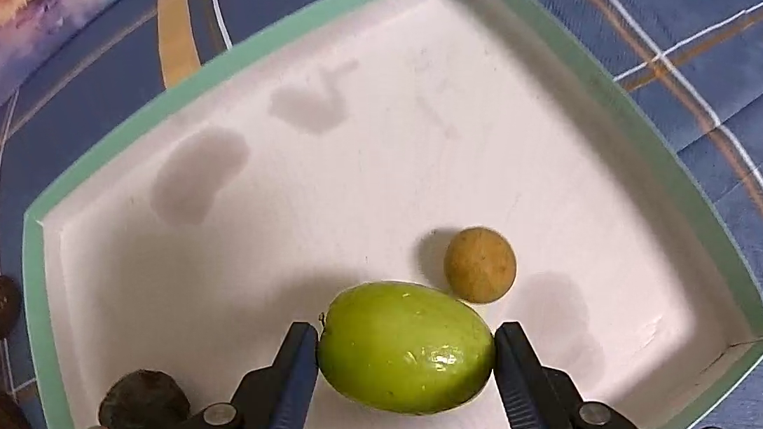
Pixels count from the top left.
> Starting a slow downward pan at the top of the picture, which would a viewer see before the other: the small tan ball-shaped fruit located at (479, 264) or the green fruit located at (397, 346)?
The small tan ball-shaped fruit
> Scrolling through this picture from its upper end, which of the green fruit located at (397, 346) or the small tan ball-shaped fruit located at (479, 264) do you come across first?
The small tan ball-shaped fruit
